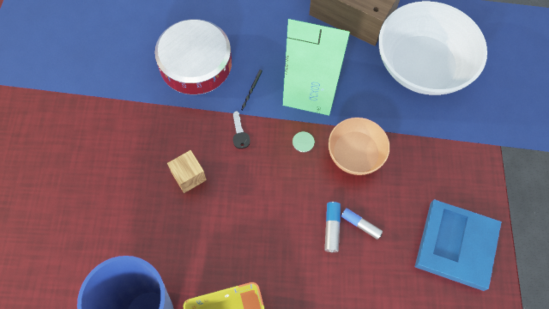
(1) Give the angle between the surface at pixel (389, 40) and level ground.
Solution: Around 56 deg
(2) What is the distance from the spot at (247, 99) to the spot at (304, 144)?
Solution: Around 9 centimeters
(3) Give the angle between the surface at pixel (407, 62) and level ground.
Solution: Around 0 deg
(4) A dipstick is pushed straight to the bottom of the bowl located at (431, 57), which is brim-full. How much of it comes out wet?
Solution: Around 4 centimeters
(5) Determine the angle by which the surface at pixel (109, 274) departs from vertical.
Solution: Around 5 deg
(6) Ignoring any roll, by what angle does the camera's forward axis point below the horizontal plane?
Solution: Around 67 deg
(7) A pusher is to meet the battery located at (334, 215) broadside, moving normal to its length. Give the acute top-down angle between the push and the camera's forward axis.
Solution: Around 85 deg
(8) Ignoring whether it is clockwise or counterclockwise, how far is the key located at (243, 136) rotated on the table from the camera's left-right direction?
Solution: Around 79 deg
